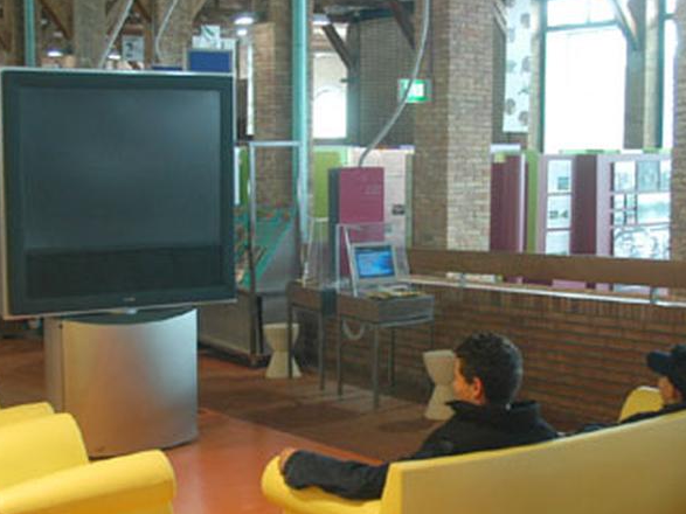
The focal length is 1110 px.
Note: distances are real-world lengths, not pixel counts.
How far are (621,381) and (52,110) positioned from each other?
12.5ft

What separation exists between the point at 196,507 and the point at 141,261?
59.9 inches

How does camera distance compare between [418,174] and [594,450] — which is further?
[418,174]

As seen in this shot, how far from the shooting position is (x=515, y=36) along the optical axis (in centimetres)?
1821

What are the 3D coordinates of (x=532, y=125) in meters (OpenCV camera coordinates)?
(3.81, -2.65, 22.43)

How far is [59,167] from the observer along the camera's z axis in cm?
602

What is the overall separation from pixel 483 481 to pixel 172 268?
3368 mm

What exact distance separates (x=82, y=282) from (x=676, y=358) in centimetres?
333

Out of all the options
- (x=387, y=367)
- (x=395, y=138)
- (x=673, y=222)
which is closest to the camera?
(x=387, y=367)

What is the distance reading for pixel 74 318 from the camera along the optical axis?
643 centimetres

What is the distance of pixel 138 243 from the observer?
6.32 m

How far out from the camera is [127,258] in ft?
20.6

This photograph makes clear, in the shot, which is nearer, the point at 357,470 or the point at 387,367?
the point at 357,470

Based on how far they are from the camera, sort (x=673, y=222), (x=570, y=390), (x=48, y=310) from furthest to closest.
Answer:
(x=673, y=222)
(x=570, y=390)
(x=48, y=310)

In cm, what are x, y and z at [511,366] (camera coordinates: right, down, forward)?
(56, 36, 369)

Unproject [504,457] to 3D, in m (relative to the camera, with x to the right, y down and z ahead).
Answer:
(0.51, 0.63, 3.51)

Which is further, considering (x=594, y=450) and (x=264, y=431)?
(x=264, y=431)

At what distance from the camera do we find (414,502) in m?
3.34

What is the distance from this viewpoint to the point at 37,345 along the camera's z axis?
10.6 metres

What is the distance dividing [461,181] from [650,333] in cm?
591

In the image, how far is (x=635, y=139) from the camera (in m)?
20.1

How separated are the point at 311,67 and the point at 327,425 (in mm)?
6576

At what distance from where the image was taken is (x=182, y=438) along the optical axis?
6.73 metres
